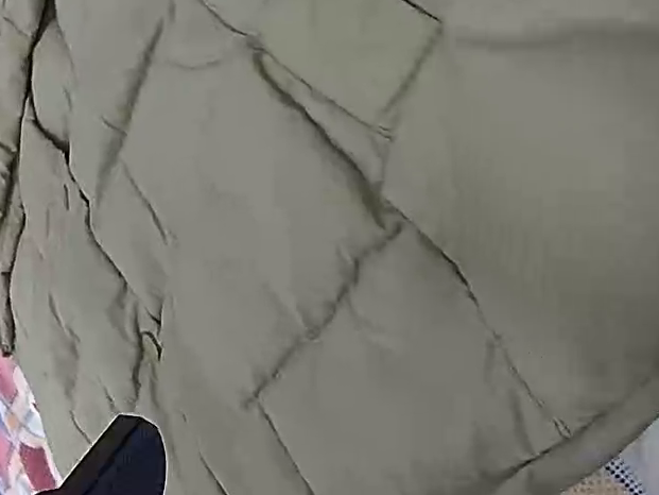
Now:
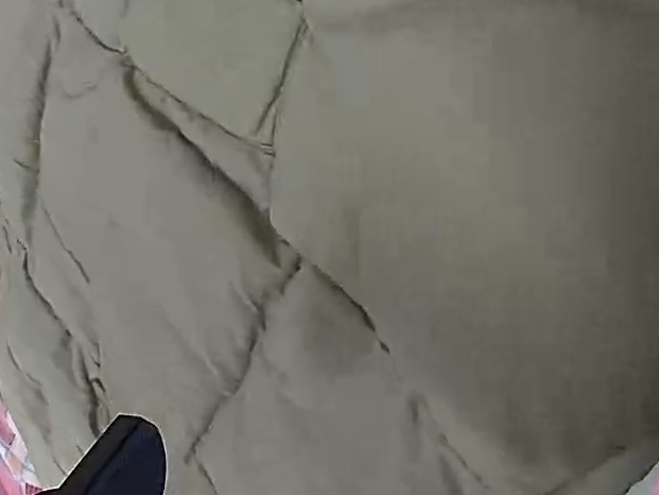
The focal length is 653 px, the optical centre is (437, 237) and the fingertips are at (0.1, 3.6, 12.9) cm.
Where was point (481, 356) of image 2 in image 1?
[559, 307]
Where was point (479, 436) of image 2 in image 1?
[549, 366]
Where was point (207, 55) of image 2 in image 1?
[343, 50]
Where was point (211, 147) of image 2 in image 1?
[334, 127]
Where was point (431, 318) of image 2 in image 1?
[519, 276]
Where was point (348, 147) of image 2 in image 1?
[465, 140]
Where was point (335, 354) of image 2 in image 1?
[424, 303]
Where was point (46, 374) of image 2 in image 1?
[92, 329]
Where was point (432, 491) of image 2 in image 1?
[499, 417]
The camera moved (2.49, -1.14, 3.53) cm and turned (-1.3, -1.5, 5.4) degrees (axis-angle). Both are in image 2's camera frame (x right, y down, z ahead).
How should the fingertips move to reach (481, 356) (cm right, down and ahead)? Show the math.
Same point in image 1: (559, 307)
Lens distortion: small
With the camera's turn undone = (559, 307) rotated by (1.3, 1.5, -5.4) degrees = (582, 280)
Parallax in x = 582 - 481 = 101 px
Pixels from centre = 582 - 437 = 145 px
Depth = (focal length × move right - pixels from centre × move ahead) / parallax = (653 × 2.49 - 145 × 3.53) / 101 = (1625.97 - 511.85) / 101 = 1114.12 / 101 = 11.0 cm
Right of the camera = (x - centre x) × depth / focal length = (481 - 437) × 11.0 / 653 = 0.7 cm
Down from the camera = (y - centre y) × depth / focal length = (356 - 237) × 11.0 / 653 = 2.0 cm
Offset = (right, down, depth) - fingertips = (0.7, 2.0, 11.0) - (0.1, 3.6, 12.9) = (0.6, -1.6, -1.9) cm
Would the fingertips close on that exact spot? no
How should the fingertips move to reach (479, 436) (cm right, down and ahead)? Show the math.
Same point in image 1: (549, 366)
Lens distortion: small
With the camera's turn undone = (549, 366) rotated by (1.3, 1.5, -5.4) degrees = (577, 339)
Parallax in x = 577 - 479 = 98 px
Pixels from centre = 577 - 437 = 140 px
Depth = (focal length × move right - pixels from centre × move ahead) / parallax = (653 × 2.49 - 140 × 3.53) / 98 = (1625.97 - 494.2) / 98 = 1131.77 / 98 = 11.5 cm
Right of the camera ≈ 0.8 cm
Down from the camera ≈ 3.7 cm
Offset = (right, down, depth) - fingertips = (0.8, 3.7, 11.5) - (0.1, 3.6, 12.9) = (0.7, 0.1, -1.4) cm
Would the fingertips close on that exact spot? yes
